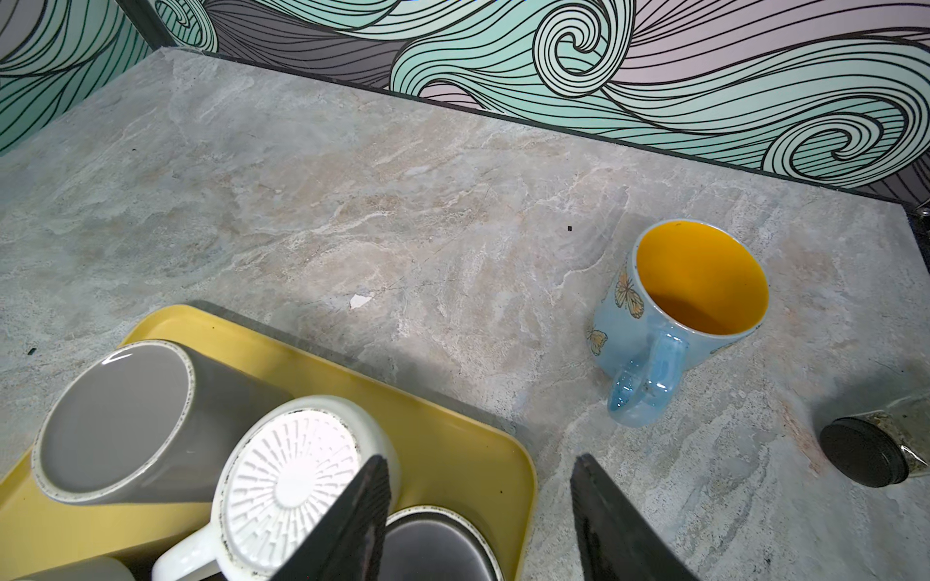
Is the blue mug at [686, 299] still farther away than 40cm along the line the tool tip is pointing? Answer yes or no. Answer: No
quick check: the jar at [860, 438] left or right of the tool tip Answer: The jar at [860, 438]? right.
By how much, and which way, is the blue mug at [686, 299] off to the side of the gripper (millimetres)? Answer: Close to 178mm right.
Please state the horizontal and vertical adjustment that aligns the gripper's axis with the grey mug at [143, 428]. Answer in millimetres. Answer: You'd move 167mm left and 47mm down.
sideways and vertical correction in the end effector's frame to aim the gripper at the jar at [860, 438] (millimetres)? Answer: Shift 282mm right and 114mm down.
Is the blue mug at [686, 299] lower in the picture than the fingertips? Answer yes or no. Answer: No.
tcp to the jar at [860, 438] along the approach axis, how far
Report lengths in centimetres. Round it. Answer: Something like 10cm.
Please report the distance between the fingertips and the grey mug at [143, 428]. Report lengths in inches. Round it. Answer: Something like 7in.
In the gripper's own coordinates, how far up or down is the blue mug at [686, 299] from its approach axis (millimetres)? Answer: Go 47mm down.
